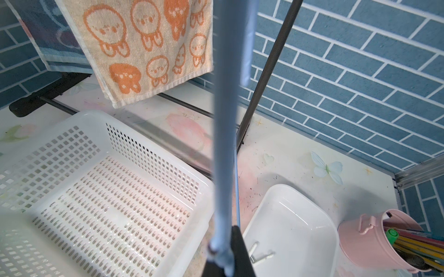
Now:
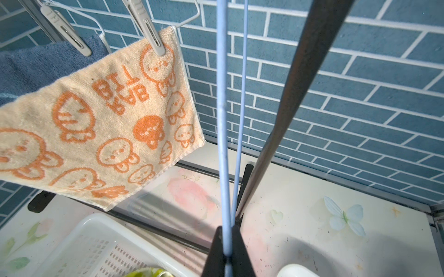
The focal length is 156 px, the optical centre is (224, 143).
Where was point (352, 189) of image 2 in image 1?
[334, 150]
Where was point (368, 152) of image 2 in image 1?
[354, 111]
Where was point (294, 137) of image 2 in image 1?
[293, 92]
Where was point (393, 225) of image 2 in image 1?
[365, 180]
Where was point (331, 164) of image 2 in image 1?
[320, 125]
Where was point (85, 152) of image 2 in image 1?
out of view
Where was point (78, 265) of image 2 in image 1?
[68, 158]
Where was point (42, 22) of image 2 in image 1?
out of view
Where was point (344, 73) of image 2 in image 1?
[349, 17]
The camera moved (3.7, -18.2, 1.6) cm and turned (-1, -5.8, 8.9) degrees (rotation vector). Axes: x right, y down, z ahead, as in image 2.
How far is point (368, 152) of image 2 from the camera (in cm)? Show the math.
Match in image 1: (354, 111)
Lens distortion: small
Without the rotation = (354, 111) rotated by (1, 5.8, -8.9) degrees = (376, 82)
Disparity in y = 82 - 152 = -70 px
Pixels from centre = 82 - 143 = -61 px
Depth = (focal length * move down - pixels from centre * move ahead) / disparity = (156 * (-18.2) - (-61) * 1.6) / (-70) = (-2839.2 - (-97.6)) / (-70) = -2741.6 / (-70) = 39.2 cm
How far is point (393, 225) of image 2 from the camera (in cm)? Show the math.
Match in image 1: (365, 180)
Lens distortion: small, but non-square pixels can throw off triangulation
Depth ~ 42.5 cm
